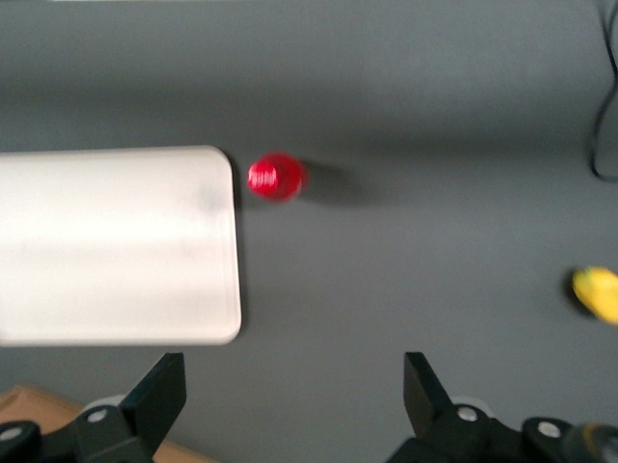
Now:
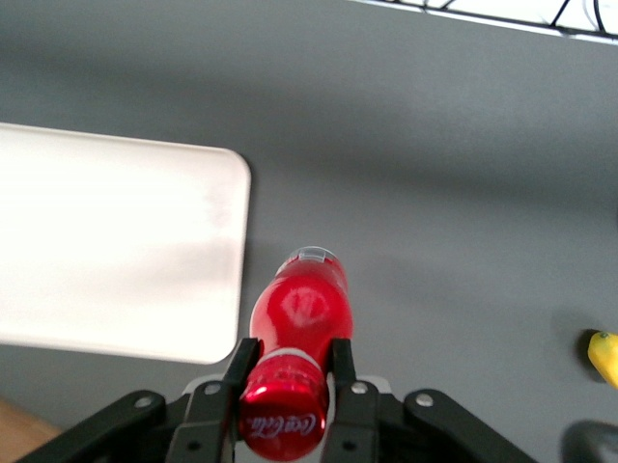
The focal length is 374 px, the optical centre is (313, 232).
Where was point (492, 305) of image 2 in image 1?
[474, 257]
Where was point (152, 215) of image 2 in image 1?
[151, 218]
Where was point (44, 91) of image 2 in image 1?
[43, 122]
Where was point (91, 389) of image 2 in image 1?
[122, 379]
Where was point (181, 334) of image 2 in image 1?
[192, 321]
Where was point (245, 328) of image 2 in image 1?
[248, 308]
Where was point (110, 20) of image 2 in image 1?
[89, 51]
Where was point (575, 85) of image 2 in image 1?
[522, 37]
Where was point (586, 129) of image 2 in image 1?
[539, 78]
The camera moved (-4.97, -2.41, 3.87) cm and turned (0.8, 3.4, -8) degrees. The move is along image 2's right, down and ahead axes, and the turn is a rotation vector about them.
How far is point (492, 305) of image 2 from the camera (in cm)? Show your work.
Match in image 1: (474, 257)
Lens distortion: small
Without the rotation = (474, 257) rotated by (-0.8, -3.4, 8) degrees = (443, 282)
Shift in x = 443 - 492 = -49 px
Pixels from centre = 443 - 313 = 130 px
Depth = (focal length · move right - pixels from centre · move ahead) / shift = (374 · (-4.97) - 130 · 3.87) / (-49) = (-1858.78 - 503.1) / (-49) = -2361.88 / (-49) = 48.2 cm
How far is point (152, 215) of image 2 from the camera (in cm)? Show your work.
Match in image 1: (151, 218)
Lens distortion: small
Without the rotation = (151, 218) rotated by (-0.8, -3.4, 8) degrees = (127, 198)
Shift in x = 127 - 152 = -25 px
Pixels from centre = 127 - 313 = -186 px
Depth = (focal length · move right - pixels from centre · move ahead) / shift = (374 · (-4.97) - (-186) · 3.87) / (-25) = (-1858.78 - (-719.82)) / (-25) = -1138.96 / (-25) = 45.6 cm
